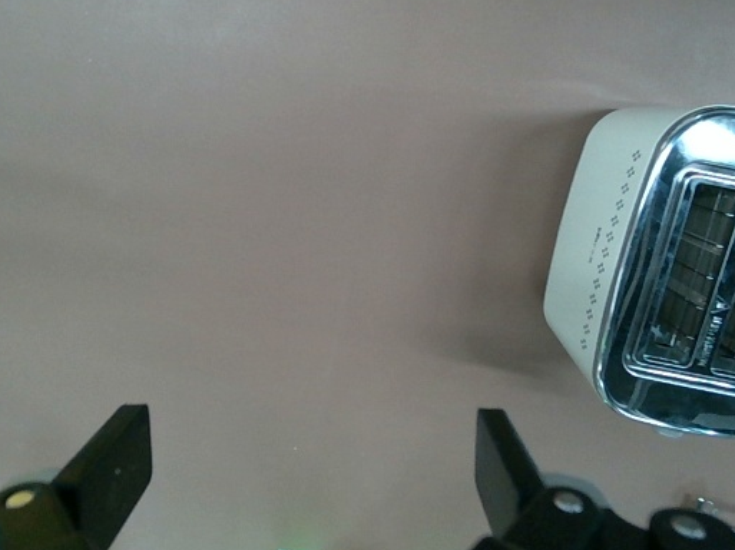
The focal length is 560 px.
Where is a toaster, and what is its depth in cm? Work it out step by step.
Location: (676, 288)
Edge pixels: (676, 109), (676, 433)
Size in the image = 433 - 109 = 324 px
Actual size ~ 24.8 cm
Depth = focal length * actual size / size in the image = 560 * 24.8 / 324 = 42.9 cm
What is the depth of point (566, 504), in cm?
10.2
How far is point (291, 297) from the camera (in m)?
0.62
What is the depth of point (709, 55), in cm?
53.8
